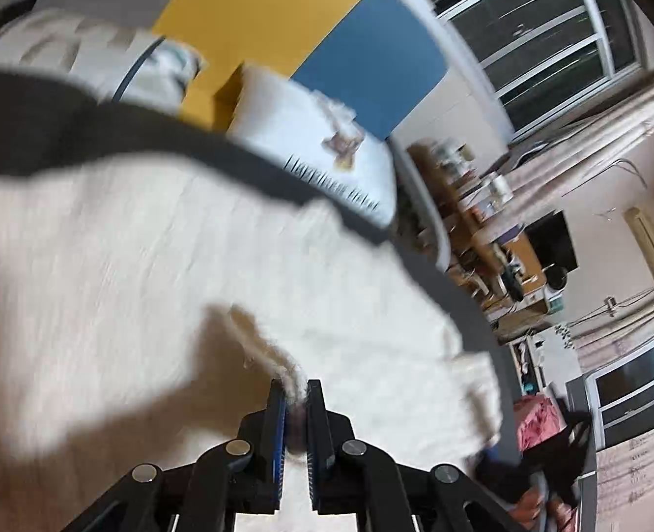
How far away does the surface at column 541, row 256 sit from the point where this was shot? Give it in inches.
84.0 inches

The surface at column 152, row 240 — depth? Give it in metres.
0.155 metres

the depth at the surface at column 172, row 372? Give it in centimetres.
12.6 centimetres

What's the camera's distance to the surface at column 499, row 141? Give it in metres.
1.404 metres

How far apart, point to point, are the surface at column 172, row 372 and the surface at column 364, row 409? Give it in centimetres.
13.5 centimetres

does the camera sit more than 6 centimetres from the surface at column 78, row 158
Yes

